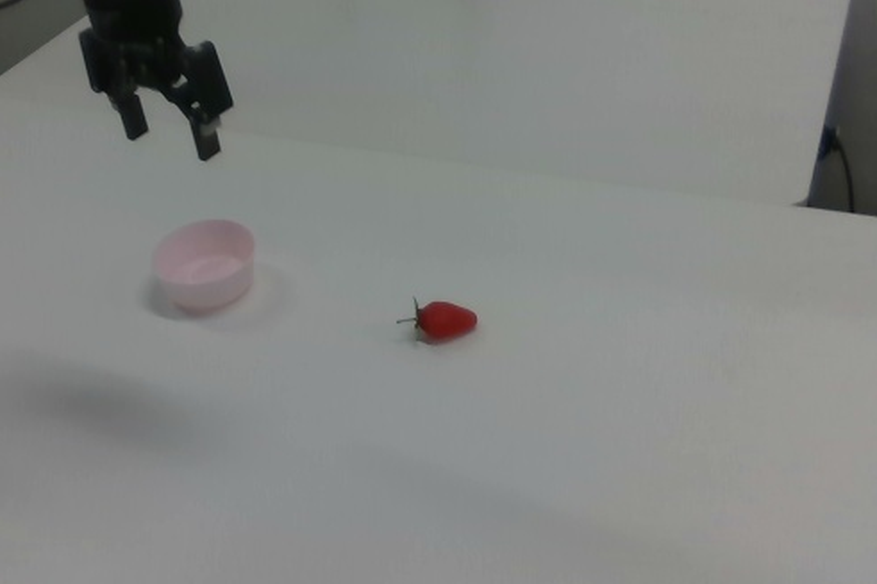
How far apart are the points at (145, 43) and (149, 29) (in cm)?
2.5
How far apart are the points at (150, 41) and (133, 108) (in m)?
0.10
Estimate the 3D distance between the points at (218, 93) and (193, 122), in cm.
3.2
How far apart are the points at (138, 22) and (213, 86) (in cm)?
8.0
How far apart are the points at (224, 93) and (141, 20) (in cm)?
8.7
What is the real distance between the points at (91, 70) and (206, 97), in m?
0.14
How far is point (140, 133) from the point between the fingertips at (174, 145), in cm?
4.4
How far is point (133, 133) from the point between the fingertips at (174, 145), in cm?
4.5
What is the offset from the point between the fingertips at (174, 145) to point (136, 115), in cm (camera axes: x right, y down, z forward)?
-3.6, -2.8, 1.8
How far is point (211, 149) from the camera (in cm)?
90.5
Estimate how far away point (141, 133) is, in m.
0.98
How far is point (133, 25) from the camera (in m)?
0.85
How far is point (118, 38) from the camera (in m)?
0.86
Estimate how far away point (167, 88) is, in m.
0.88
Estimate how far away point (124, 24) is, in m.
0.85
